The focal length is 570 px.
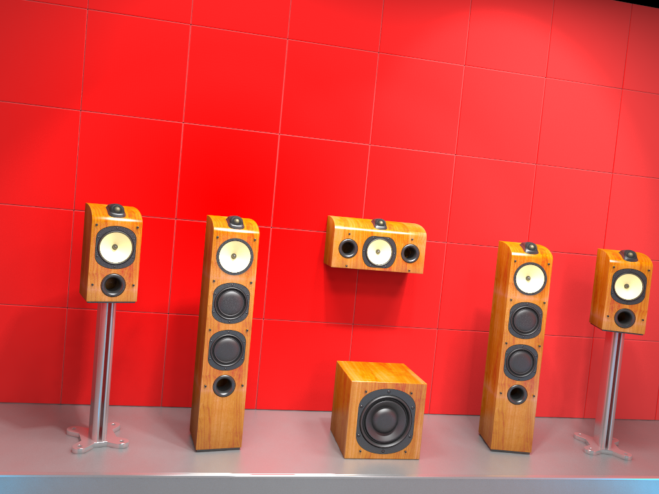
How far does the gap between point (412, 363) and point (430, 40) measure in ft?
5.95

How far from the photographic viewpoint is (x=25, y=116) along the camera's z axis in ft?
9.22

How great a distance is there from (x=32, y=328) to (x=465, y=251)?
92.4 inches

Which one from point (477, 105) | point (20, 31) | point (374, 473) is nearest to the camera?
point (374, 473)

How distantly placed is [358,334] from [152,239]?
4.02 feet

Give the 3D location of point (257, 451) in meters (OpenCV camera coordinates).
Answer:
(-0.32, 0.92, 2.58)

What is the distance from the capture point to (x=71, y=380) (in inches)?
115

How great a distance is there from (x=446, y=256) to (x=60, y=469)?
7.09 ft

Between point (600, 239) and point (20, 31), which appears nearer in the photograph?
point (20, 31)

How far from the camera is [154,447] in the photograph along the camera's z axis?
2.52 meters

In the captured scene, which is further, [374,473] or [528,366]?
[528,366]

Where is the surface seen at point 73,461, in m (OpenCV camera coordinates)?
(-1.04, 0.87, 2.32)

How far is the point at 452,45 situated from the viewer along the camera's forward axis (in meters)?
3.18

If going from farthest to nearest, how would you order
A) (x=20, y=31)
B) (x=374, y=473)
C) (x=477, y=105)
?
(x=477, y=105) > (x=20, y=31) > (x=374, y=473)

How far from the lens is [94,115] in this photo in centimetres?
287

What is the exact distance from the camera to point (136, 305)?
9.73 feet

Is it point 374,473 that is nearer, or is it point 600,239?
point 374,473

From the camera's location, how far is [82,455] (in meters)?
2.38

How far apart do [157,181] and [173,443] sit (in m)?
1.29

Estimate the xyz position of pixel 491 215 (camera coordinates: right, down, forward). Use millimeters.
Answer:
(937, -180, 3292)

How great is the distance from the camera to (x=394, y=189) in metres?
3.17

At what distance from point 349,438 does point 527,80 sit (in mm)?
2213

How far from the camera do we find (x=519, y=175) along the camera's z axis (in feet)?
10.8
